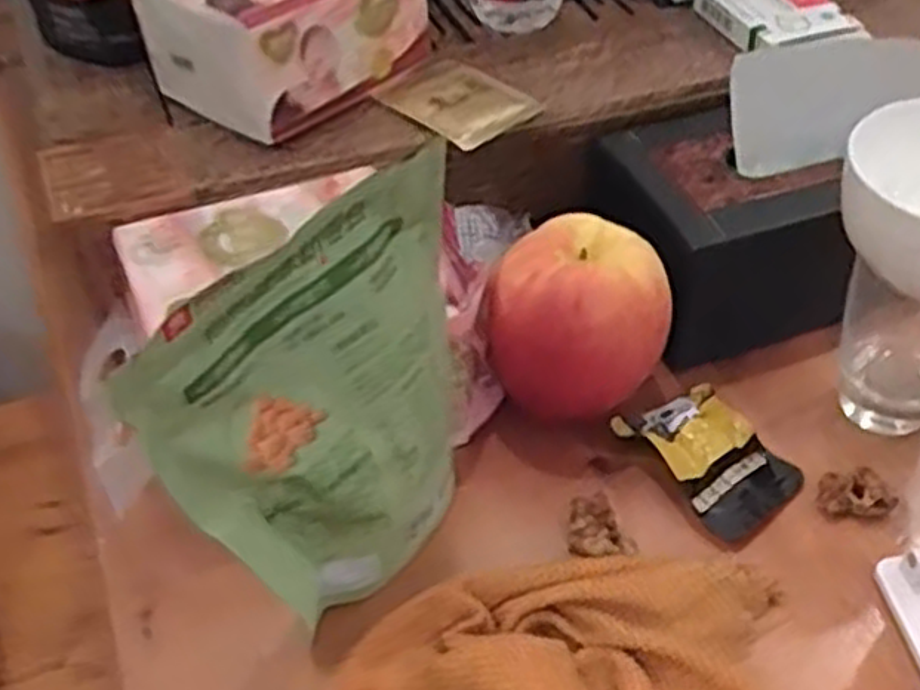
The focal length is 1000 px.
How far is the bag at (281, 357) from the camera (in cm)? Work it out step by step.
Endpoints: (107, 393), (446, 161)
Actual span ≈ 16.7 cm
Span in pixels = √((446 - 107)² + (393 - 161)²) = 411 px
Distance from the camera = focal length · actual span / span in pixels = 1000 · 16.7 / 411 = 40.6 cm
